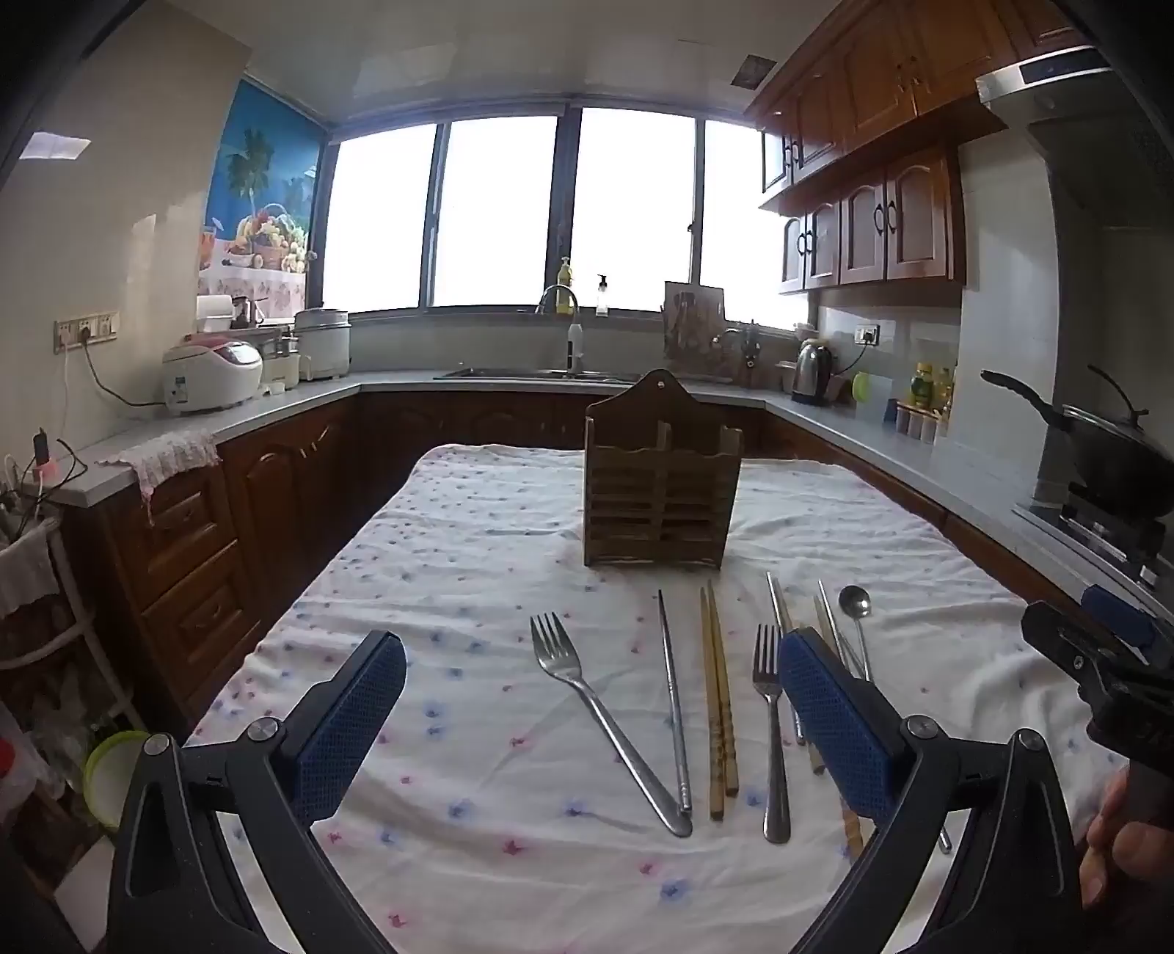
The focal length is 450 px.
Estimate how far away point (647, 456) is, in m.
0.404
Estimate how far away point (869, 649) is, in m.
0.313
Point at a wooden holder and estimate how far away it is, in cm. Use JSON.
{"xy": [660, 483], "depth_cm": 41.4}
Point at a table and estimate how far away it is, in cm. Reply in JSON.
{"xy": [469, 829], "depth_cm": 17.0}
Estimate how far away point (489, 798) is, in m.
0.189
